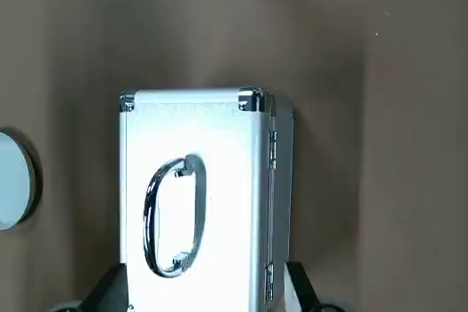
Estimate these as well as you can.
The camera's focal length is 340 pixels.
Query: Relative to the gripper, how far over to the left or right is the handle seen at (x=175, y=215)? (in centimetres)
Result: Left: 4.3 centimetres
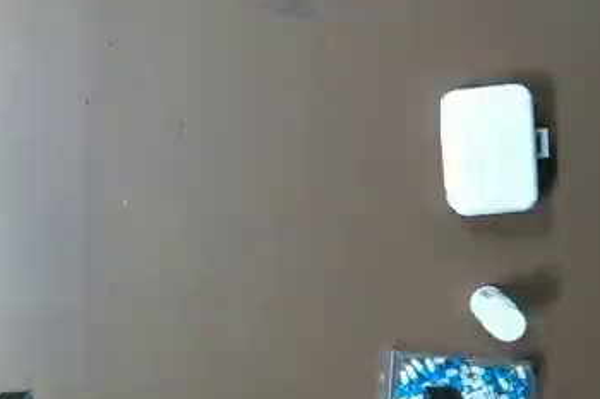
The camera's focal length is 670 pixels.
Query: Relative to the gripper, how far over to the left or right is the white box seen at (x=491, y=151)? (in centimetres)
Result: Right: 19.0 centimetres
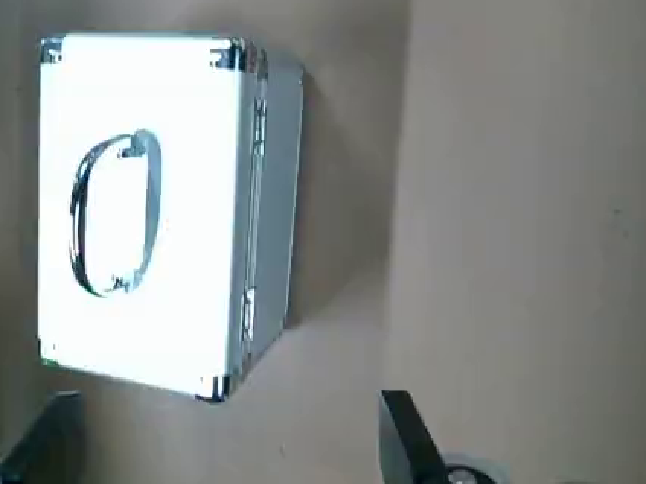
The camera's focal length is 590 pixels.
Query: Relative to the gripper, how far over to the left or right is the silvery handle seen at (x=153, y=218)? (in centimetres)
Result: Left: 7.0 centimetres
